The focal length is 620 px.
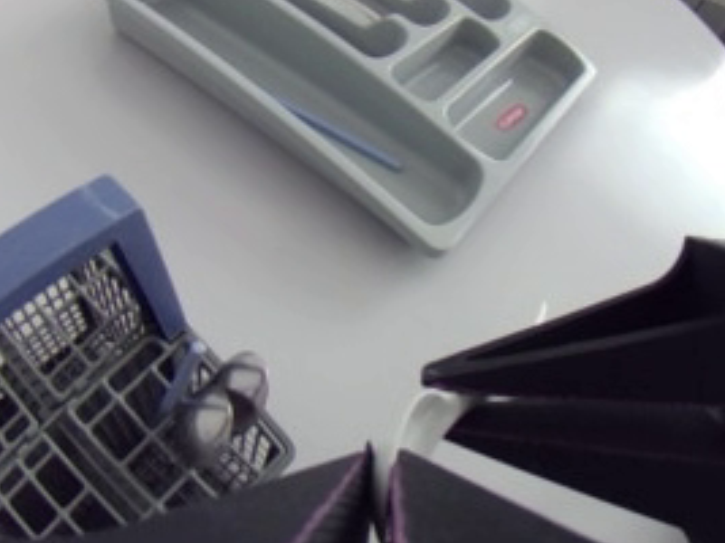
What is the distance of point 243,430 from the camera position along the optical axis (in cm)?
20.5

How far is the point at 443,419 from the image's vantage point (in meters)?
0.13

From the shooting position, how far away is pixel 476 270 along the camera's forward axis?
0.42 metres

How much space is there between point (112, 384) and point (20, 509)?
0.06m

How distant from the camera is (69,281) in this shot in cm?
22.6

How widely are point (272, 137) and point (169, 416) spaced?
10.35 inches

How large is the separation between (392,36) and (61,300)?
1.141 ft

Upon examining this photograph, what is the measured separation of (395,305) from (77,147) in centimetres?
25.1

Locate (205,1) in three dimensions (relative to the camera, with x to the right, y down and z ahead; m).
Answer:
(-0.135, -0.229, 0.475)

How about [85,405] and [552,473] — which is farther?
[85,405]

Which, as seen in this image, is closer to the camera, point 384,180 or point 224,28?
point 384,180

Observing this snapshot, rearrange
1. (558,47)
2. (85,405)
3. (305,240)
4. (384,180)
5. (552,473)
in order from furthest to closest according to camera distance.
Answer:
(558,47) > (384,180) > (305,240) > (85,405) > (552,473)

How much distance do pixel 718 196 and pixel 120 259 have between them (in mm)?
555

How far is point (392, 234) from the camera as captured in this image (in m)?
0.42

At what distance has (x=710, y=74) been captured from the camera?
0.64 metres

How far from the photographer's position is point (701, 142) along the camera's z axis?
22.18 inches

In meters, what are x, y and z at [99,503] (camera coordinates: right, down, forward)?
(-0.095, 0.081, 0.194)

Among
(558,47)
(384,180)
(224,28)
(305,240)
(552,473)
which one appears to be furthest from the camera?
(558,47)

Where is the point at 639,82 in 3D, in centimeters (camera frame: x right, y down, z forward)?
(29.1, -20.5, 58.7)

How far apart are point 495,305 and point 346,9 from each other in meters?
0.28

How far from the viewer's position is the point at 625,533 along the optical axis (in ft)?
1.13

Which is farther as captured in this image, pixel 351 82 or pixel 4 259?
pixel 351 82

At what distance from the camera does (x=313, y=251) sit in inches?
15.76
